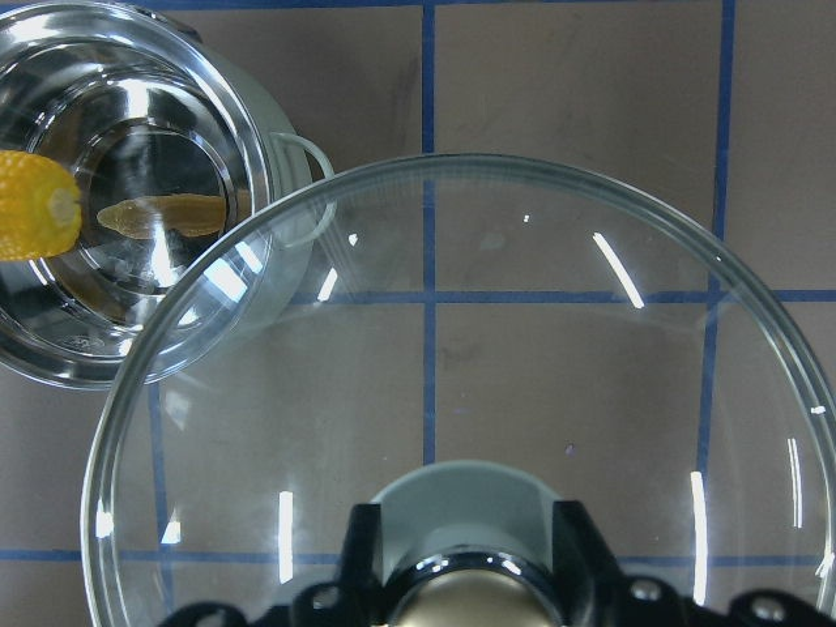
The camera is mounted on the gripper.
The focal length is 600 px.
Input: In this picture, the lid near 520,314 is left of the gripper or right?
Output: right
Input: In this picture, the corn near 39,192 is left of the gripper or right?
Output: left
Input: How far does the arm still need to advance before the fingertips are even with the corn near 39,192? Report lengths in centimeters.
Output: 17.5
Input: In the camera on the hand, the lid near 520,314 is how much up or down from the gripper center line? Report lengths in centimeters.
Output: up: 2.5
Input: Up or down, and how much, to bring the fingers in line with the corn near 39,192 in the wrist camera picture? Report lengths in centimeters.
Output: up: 10.8
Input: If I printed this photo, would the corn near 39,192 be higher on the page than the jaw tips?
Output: yes
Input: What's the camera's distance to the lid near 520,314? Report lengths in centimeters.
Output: 50.6
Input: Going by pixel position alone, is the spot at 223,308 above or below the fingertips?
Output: above
